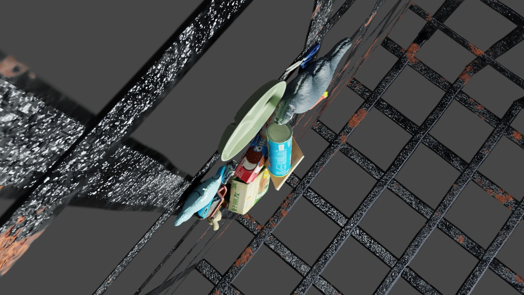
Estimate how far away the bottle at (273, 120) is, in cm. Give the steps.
Edges: (280, 104), (258, 133)
True span parallel to the image plane ≈ 10.2 cm
Apparent span = sqrt((280 - 258)^2 + (133 - 104)^2) = 36 px
Focal length ≈ 380 px
Distance = focal length * true span / apparent span = 380 * 10.2 / 36 = 107.7 cm
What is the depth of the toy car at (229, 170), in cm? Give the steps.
Edges: (233, 159), (223, 184)
True span parallel to the image plane ≈ 7.3 cm
Apparent span = sqrt((233 - 223)^2 + (184 - 159)^2) = 27 px
Distance = focal length * true span / apparent span = 380 * 7.3 / 27 = 102.7 cm
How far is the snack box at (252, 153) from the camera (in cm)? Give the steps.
Edges: (267, 124), (236, 176)
True span parallel to the image plane ≈ 18.1 cm
Apparent span = sqrt((267 - 236)^2 + (176 - 124)^2) = 61 px
Distance = focal length * true span / apparent span = 380 * 18.1 / 61 = 112.8 cm
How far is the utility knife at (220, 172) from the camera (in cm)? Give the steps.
Edges: (226, 165), (199, 218)
True span parallel to the image plane ≈ 15.6 cm
Apparent span = sqrt((226 - 199)^2 + (218 - 165)^2) = 59 px
Distance = focal length * true span / apparent span = 380 * 15.6 / 59 = 100.5 cm
